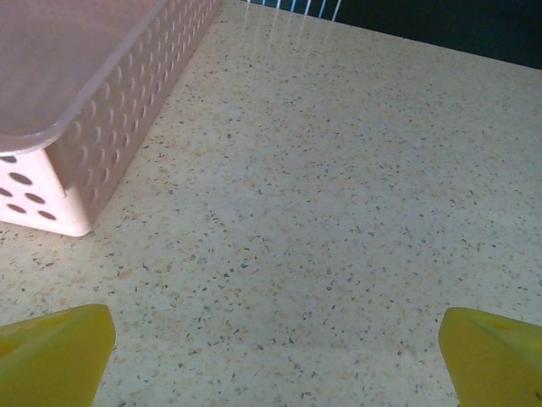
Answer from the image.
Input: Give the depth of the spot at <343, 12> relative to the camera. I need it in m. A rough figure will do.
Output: 0.42 meters
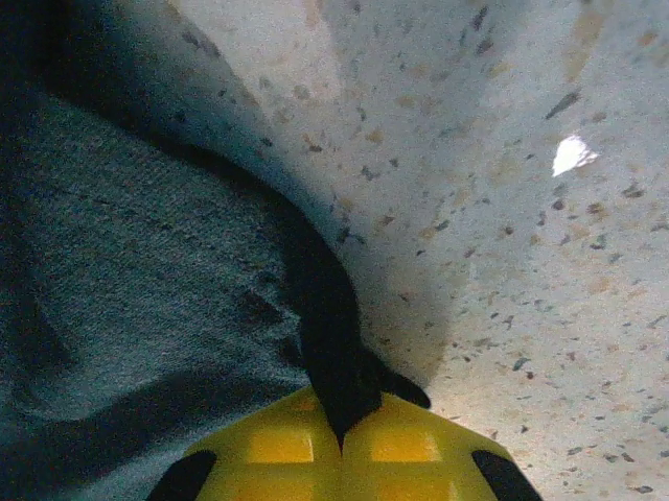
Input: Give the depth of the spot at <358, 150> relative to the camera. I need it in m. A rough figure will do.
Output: 0.06 meters
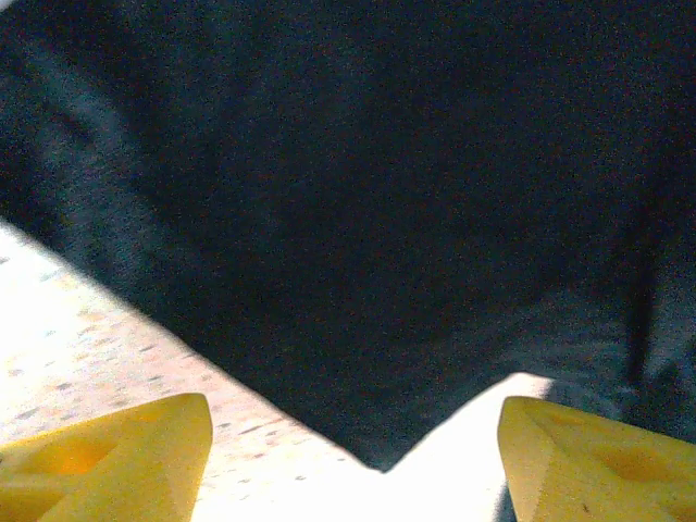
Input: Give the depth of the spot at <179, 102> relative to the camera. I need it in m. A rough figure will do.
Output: 0.08 meters
